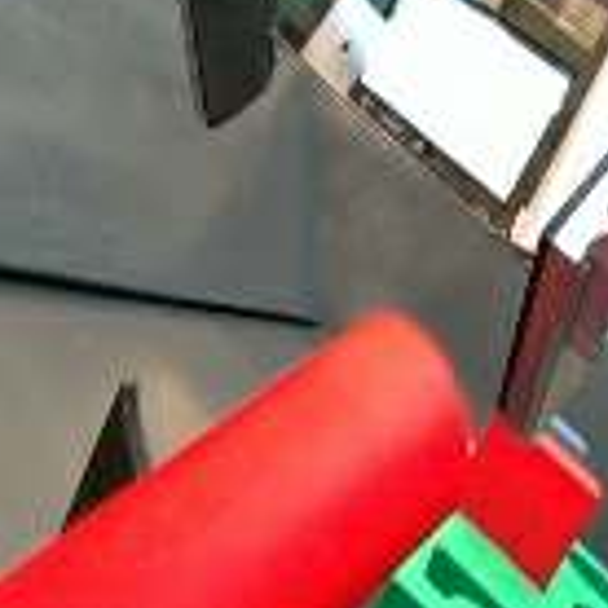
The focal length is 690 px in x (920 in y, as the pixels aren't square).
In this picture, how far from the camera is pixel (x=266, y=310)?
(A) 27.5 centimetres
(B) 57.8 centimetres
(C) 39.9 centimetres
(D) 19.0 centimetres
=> B
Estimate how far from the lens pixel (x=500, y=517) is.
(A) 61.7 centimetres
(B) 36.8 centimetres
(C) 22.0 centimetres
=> B
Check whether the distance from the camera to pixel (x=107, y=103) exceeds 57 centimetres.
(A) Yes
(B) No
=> B
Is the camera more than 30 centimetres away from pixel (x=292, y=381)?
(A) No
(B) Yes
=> A
